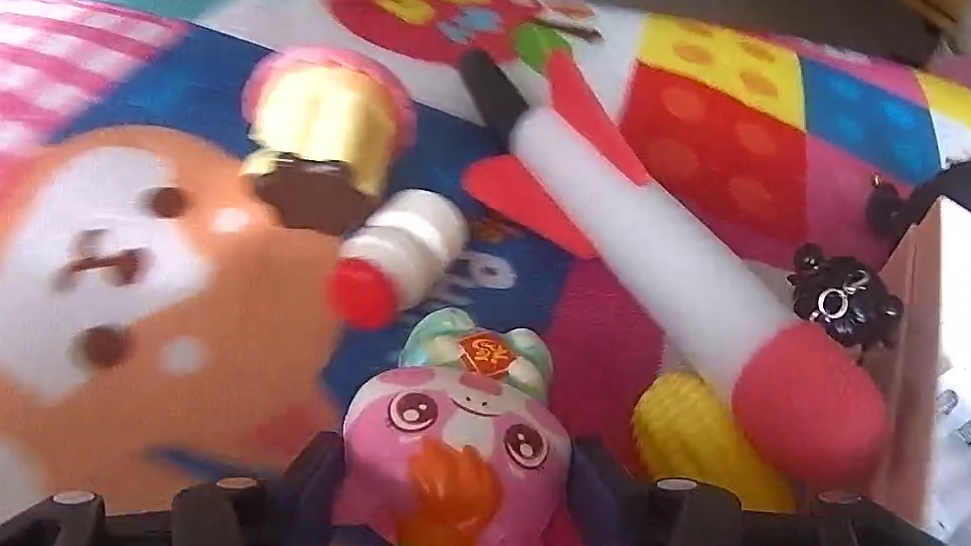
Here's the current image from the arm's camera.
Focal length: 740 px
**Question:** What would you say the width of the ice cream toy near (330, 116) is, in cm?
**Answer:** 5.3 cm

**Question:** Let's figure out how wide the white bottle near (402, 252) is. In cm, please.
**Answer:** 2.7 cm

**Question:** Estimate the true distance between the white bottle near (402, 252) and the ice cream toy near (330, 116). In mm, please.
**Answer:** 50 mm

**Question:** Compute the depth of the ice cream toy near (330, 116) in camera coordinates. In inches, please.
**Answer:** 8.8 in

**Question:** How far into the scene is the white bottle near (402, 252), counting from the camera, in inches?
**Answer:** 8.3 in

